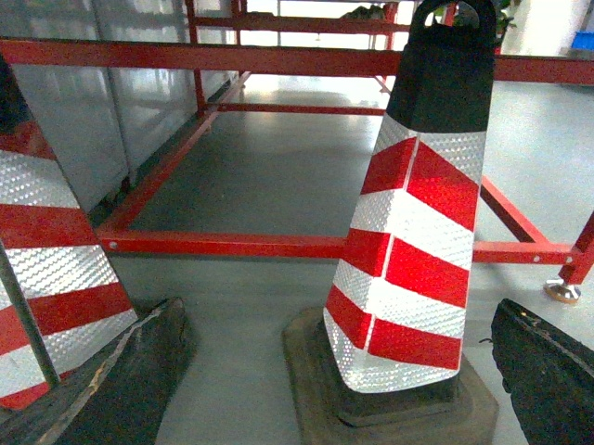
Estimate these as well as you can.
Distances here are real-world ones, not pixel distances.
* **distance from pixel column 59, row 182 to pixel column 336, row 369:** 52.2 centimeters.
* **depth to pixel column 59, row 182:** 50.3 centimeters.
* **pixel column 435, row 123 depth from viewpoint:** 43.8 centimeters.
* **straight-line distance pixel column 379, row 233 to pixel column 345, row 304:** 16.3 centimeters.
